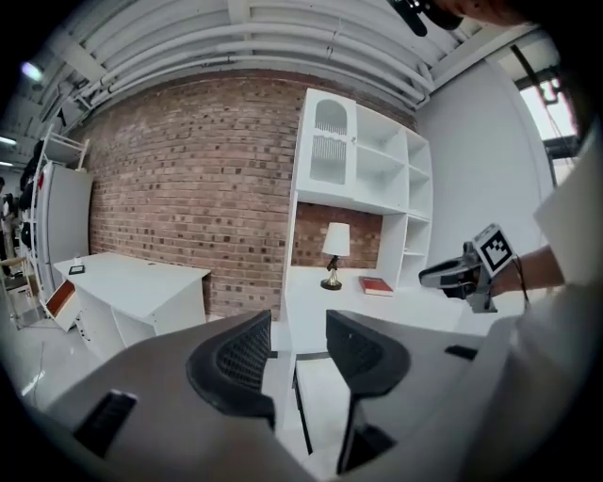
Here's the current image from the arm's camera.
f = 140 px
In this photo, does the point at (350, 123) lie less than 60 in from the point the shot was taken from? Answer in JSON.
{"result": true}
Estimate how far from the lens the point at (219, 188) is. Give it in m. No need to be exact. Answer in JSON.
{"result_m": 0.88}
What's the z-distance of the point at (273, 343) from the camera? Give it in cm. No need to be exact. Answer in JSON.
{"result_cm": 101}
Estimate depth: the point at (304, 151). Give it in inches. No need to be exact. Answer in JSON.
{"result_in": 25}
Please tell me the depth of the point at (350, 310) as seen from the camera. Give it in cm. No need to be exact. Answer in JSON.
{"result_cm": 59}
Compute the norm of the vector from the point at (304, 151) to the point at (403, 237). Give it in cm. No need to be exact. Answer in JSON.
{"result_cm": 78}
